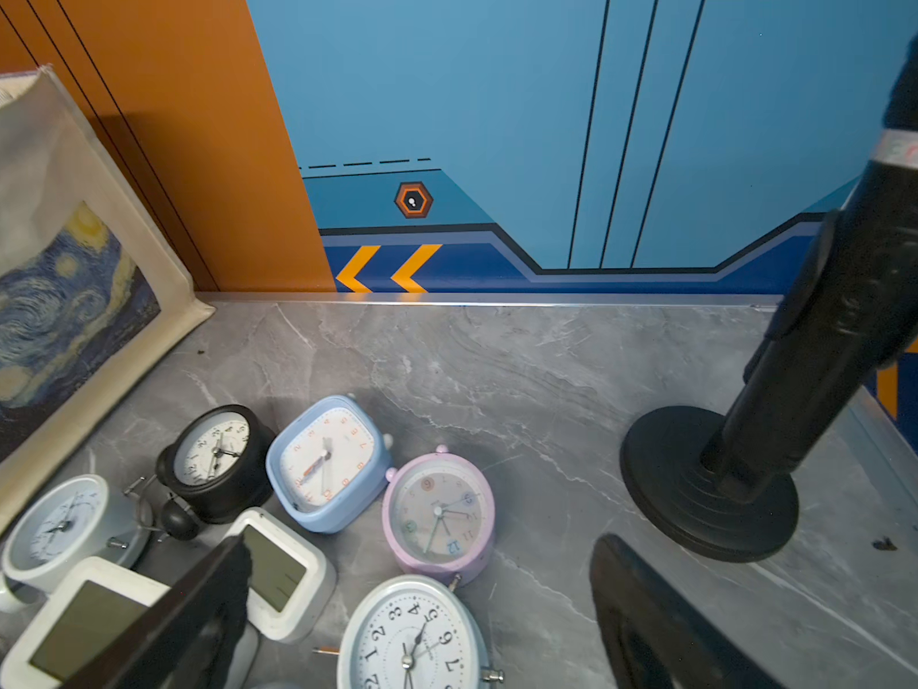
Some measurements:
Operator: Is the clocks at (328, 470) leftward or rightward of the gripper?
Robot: left
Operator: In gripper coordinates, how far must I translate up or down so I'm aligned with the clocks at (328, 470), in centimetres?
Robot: down: 14.7
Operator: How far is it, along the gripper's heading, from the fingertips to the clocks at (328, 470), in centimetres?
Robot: 17.7
